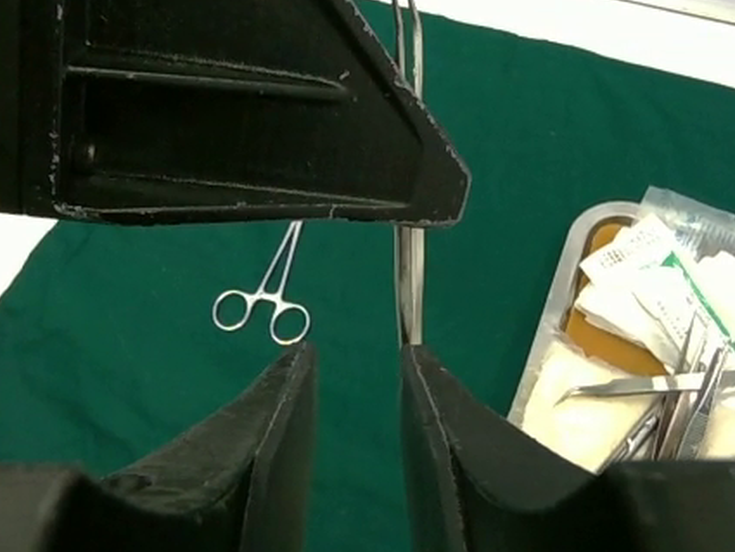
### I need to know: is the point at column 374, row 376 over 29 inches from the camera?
Nope.

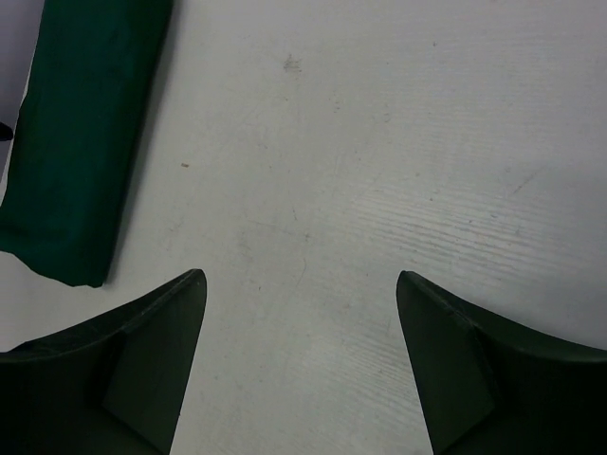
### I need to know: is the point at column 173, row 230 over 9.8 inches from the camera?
Yep.

